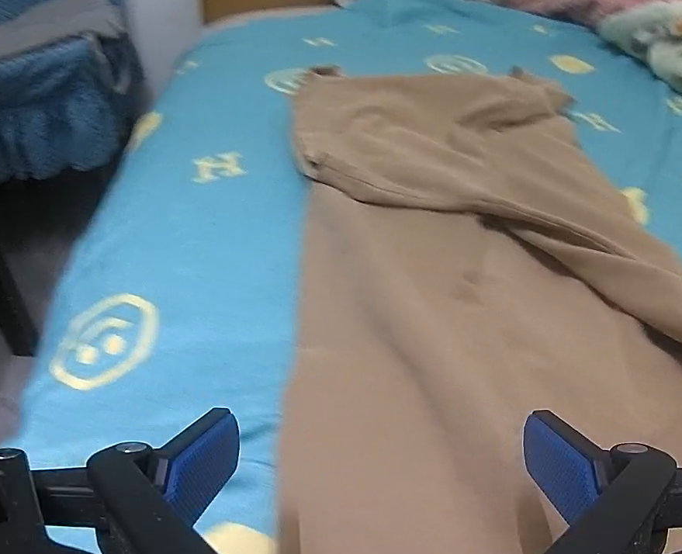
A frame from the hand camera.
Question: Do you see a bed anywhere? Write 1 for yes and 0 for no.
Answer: 1

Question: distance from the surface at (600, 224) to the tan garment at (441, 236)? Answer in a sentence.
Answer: A string stretched from the surface at (600, 224) to the tan garment at (441, 236) would measure 0.119 metres.

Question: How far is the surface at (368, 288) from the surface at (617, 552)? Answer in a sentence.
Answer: Going straight from the surface at (368, 288) to the surface at (617, 552) covers 0.269 metres.

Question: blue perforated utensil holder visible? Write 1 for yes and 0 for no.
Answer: 0

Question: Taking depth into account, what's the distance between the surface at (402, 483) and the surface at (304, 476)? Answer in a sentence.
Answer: Measured point to point, the surface at (402, 483) and the surface at (304, 476) are 0.042 metres apart.

